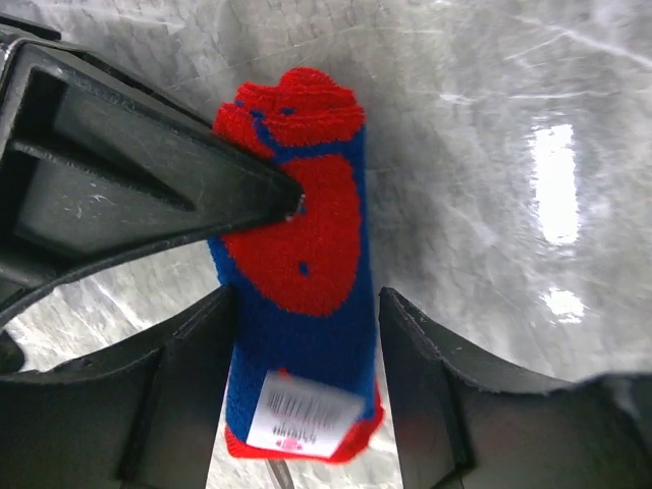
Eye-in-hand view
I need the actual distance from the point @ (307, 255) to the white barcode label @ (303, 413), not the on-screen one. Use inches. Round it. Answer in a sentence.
That's roughly 2 in.
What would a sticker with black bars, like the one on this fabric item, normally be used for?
It is normally scanned to identify a product, for example at a checkout.
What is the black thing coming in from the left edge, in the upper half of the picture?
A black gripper finger
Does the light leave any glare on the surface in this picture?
Yes, there are bright white reflections on the right side of the shiny surface.
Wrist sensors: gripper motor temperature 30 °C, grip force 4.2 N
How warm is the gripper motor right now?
30 °C
